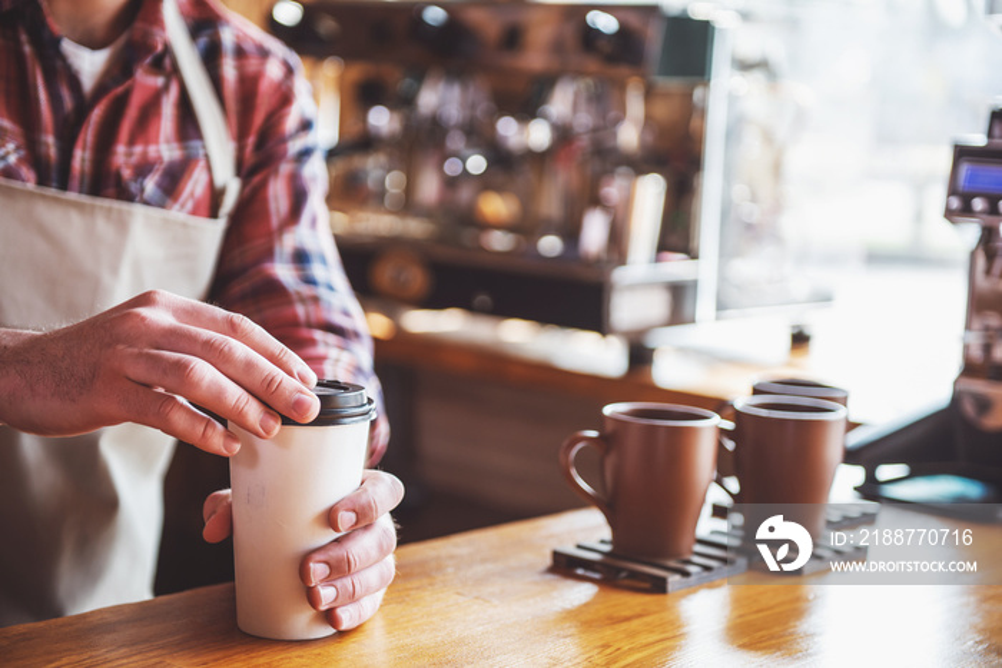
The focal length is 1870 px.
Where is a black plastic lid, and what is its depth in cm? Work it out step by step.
Pixel: (339, 405)
Endpoints: (282, 416), (371, 399)
Apparent size = sqrt((371 - 282)**2 + (416 - 399)**2) = 91 px
Real size ~ 5.6 cm
Depth = focal length * real size / apparent size = 1870 * 5.6 / 91 = 115.1 cm
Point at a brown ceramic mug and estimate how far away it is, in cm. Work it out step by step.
Pixel: (649, 474)
Endpoints: (649, 404), (649, 557)
Apparent size = 557 - 404 = 153 px
Real size ~ 11.0 cm
Depth = focal length * real size / apparent size = 1870 * 11.0 / 153 = 134.4 cm
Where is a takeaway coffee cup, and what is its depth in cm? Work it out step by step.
Pixel: (294, 509)
Endpoints: (254, 632), (334, 381)
Apparent size = sqrt((334 - 254)**2 + (632 - 381)**2) = 263 px
Real size ~ 16.6 cm
Depth = focal length * real size / apparent size = 1870 * 16.6 / 263 = 118.0 cm
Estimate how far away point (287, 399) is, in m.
1.138
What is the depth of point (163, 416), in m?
1.150
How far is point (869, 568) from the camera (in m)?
1.402
